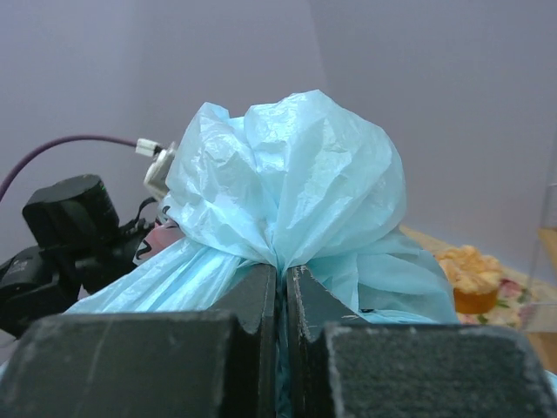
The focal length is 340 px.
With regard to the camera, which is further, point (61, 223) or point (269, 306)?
point (61, 223)

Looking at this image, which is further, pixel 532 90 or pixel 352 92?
pixel 352 92

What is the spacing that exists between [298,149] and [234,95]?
0.669m

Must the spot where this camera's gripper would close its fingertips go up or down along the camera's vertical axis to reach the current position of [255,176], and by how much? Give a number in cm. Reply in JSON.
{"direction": "up", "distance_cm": 3.2}

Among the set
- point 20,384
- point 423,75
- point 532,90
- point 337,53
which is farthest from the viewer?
point 337,53

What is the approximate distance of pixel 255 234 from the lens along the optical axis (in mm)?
120

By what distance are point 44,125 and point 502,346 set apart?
70.6 cm

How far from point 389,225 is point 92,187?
0.939 feet

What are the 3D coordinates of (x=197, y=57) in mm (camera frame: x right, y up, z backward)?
(-175, 310, -673)

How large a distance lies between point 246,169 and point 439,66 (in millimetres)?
631

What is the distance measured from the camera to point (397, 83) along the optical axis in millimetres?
713

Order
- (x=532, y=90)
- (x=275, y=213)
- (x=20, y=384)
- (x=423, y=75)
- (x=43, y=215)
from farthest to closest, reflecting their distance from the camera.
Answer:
1. (x=423, y=75)
2. (x=532, y=90)
3. (x=43, y=215)
4. (x=275, y=213)
5. (x=20, y=384)

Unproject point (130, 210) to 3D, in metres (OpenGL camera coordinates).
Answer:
(-0.319, 0.008, -0.704)

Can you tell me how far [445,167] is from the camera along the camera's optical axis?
2.377 ft

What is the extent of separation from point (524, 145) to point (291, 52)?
51.5cm

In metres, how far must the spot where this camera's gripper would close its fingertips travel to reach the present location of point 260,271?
0.036

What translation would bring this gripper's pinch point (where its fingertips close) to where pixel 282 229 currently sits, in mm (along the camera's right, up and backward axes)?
(0, 13, 32)

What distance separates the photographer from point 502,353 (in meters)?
0.031

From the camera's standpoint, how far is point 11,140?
552 mm

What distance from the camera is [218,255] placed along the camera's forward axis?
4.86 inches

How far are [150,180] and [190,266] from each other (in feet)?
0.751

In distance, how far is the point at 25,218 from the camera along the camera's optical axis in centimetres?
31.2

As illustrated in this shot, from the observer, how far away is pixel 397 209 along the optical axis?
0.474 feet

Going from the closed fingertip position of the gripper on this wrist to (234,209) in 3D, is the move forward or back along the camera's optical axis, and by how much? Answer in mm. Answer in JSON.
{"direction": "back", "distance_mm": 25}

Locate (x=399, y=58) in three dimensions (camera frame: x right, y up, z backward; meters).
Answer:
(0.228, 0.311, -0.680)

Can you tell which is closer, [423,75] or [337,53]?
[423,75]

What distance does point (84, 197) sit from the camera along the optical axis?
1.028ft
